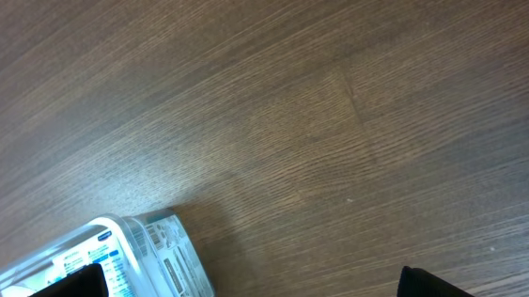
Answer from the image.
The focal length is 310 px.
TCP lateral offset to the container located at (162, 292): Left: 8cm.
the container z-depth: 24cm.
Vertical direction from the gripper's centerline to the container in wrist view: Down.
